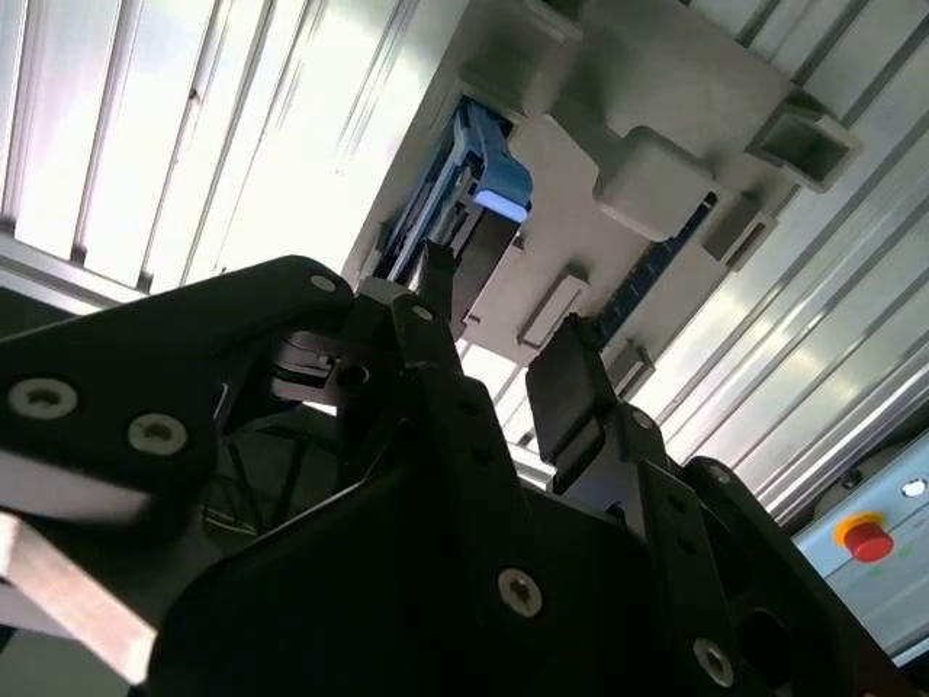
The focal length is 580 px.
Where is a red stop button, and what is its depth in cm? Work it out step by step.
Pixel: (868, 543)
Endpoints: (854, 556), (881, 529)
Span in the image = sqrt((881 - 854)^2 + (556 - 529)^2) = 38 px
Actual span: about 2.8 cm
Depth = focal length * actual span / span in the image = 580 * 2.8 / 38 = 42.7 cm
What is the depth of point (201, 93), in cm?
30.5
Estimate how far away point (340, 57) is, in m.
0.30
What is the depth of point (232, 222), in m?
0.34
